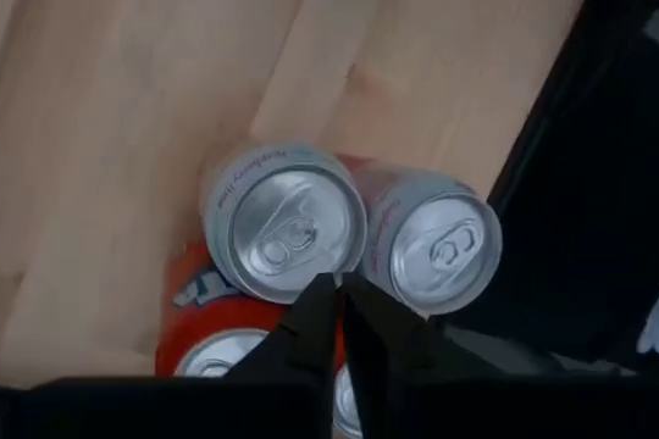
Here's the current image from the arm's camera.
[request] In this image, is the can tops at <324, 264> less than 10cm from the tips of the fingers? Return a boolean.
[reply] true
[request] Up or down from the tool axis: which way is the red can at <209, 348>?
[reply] Shift down.
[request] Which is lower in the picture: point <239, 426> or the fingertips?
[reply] Point <239, 426> is lower in the picture.
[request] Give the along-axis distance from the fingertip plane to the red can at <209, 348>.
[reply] Roughly 1.1in ahead of the tips.
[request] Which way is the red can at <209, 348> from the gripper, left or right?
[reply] Left, that's it.
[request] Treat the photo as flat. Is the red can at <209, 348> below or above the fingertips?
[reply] In the photo, the red can at <209, 348> is below the fingertips.
